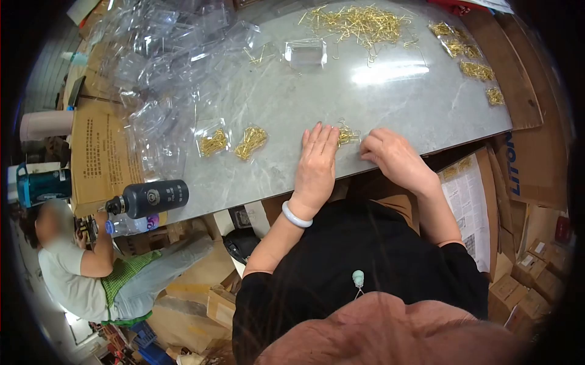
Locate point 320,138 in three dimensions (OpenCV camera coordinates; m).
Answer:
(0.045, -0.087, 0.319)

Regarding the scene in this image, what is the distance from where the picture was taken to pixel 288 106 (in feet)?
1.15

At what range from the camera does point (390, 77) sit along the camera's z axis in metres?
0.30

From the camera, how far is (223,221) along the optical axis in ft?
2.35

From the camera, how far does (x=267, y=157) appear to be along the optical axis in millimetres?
368

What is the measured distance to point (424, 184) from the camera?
0.24 meters

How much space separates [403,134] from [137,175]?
0.63 meters

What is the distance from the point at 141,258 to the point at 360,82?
3.343 ft

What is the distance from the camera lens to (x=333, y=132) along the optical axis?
31.7 cm

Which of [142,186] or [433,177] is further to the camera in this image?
[142,186]

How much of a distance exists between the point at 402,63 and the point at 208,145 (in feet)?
1.54

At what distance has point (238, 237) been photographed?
2.211 ft

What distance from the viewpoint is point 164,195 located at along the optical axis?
32.8 centimetres

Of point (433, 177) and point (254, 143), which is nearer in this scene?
point (433, 177)

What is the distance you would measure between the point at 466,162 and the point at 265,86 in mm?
704

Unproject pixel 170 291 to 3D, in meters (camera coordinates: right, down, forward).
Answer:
(-1.281, 1.078, 1.394)

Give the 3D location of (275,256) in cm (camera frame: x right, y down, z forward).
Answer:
(-3.6, 12.5, 32.4)

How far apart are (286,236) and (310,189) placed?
9.6cm

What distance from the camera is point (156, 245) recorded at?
1.12m

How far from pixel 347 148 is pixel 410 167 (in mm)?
128
